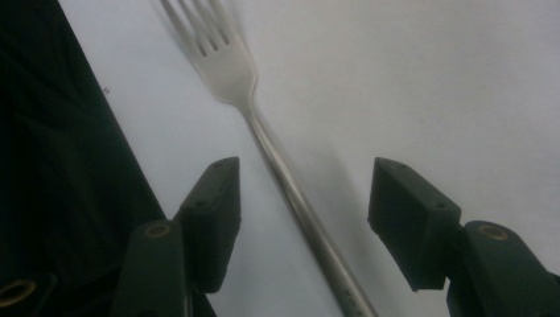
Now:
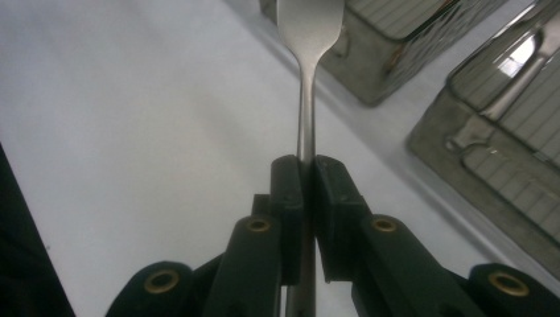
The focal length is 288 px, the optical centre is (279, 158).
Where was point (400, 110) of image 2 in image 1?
out of view
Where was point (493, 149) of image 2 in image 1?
out of view
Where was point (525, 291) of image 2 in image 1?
on the gripper
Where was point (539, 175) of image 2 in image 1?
out of view
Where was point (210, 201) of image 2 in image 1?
[379, 64]
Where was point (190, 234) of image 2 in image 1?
[342, 112]
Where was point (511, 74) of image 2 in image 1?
out of view
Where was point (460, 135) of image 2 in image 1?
out of view
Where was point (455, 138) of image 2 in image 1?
out of view
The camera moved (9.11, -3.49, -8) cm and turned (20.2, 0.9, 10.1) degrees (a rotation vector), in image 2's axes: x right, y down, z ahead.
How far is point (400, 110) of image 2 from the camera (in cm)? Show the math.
Match in image 1: out of view, so can't triangulate
Depth by eye ~ 23.1 cm
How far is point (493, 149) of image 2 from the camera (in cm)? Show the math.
Match in image 1: out of view, so can't triangulate
Depth by eye ~ 15.1 cm
